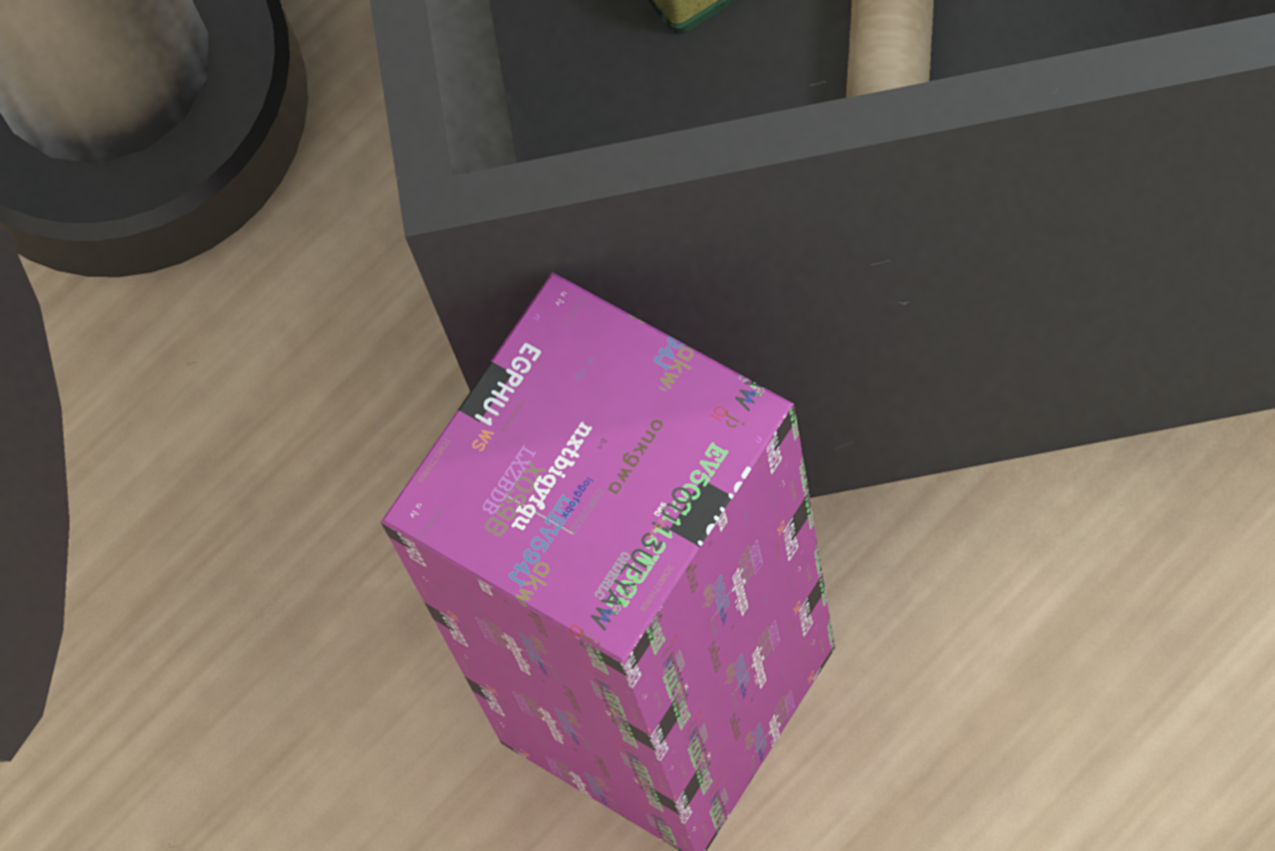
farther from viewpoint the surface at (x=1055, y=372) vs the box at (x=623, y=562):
The surface at (x=1055, y=372).
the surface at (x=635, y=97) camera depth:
98 centimeters.
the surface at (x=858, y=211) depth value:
76 centimeters.
